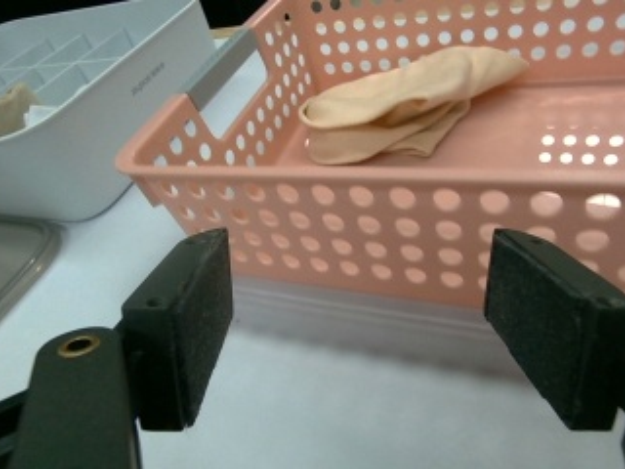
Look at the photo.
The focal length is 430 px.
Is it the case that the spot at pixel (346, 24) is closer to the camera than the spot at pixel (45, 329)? no
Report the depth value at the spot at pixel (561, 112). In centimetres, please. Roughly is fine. 26 centimetres
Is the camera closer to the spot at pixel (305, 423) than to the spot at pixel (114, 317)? yes
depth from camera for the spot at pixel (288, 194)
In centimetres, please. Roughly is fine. 17 centimetres
